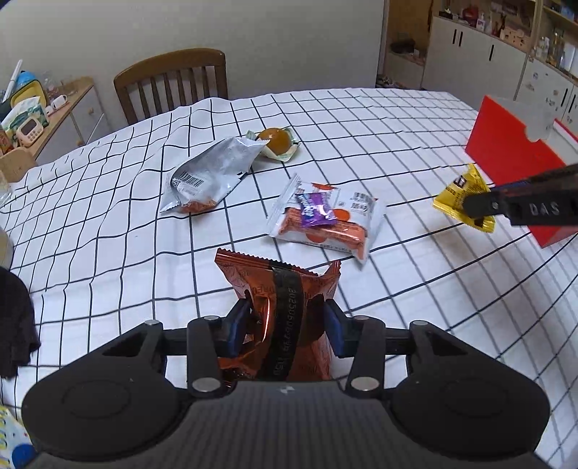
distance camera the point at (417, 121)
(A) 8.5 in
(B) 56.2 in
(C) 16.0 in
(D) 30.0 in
(C) 16.0 in
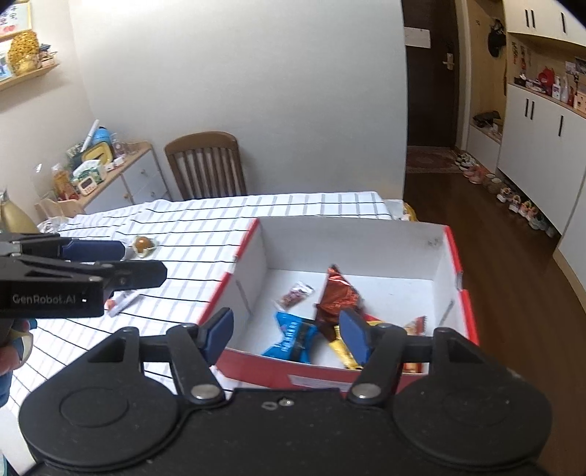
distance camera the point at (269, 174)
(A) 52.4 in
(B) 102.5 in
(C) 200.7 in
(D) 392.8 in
(A) 52.4 in
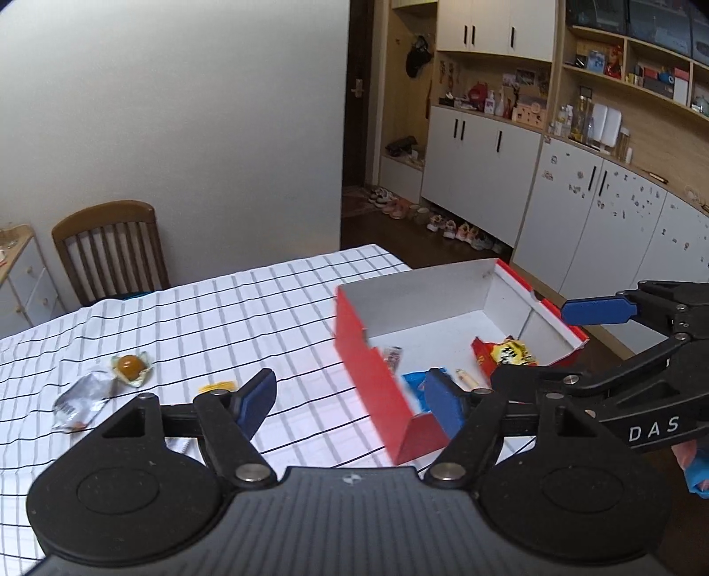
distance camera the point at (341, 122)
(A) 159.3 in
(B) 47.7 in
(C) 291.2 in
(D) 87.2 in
(B) 47.7 in
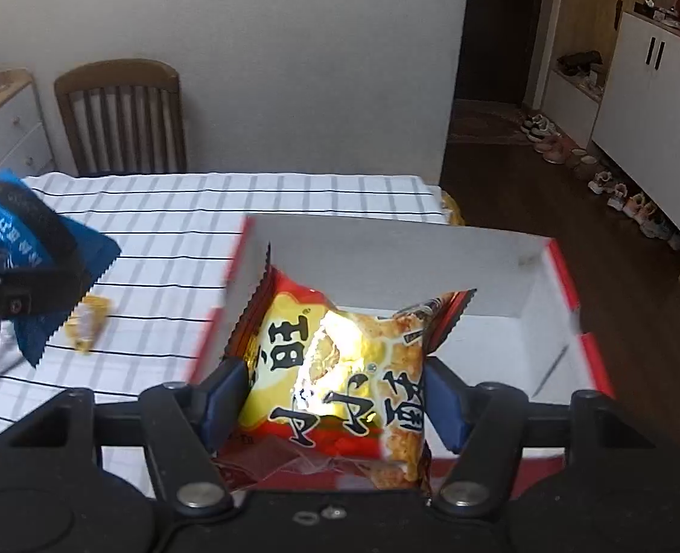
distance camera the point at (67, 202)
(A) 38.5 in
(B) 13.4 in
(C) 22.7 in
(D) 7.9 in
(C) 22.7 in
